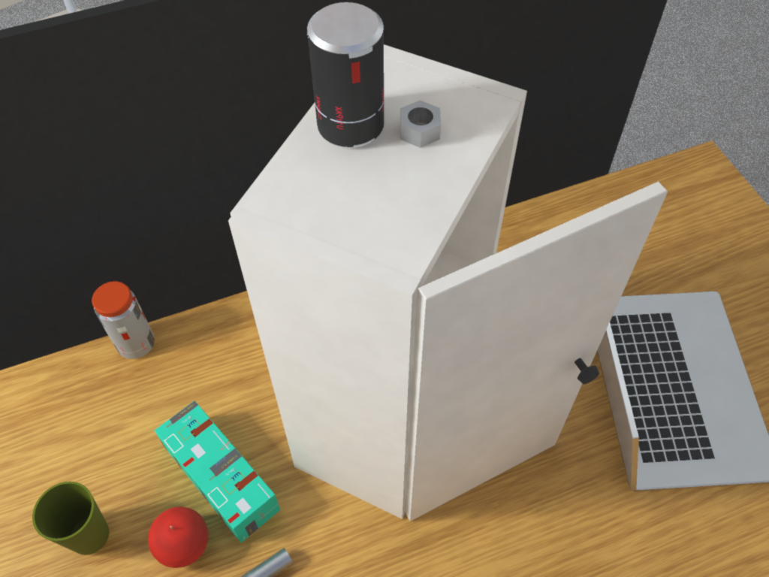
In this picture, how far from the camera is the can at (348,73)?
Options: 27 in | 15 in
Answer:
27 in
Tell me how far into the scene the cup at (69,516) sits, measured from the camera.
Options: 96 in | 45 in | 425 in | 202 in
Answer:
45 in
Along the viewing direction, how far away is the nut at (423,116)?
Options: 31 in | 14 in
Answer:
31 in
the box at (218,470) further from lens than the spot at pixel (508,173)
Options: No | Yes
Answer:
Yes
Is the spot at pixel (529,119) located more distant from the camera compared to the spot at pixel (640,249)?
Options: Yes | No
Answer:
Yes
Find the distance between the spot at pixel (704,357) and the camera.
Options: 205 in | 52 in | 82 in | 130 in
Answer:
52 in
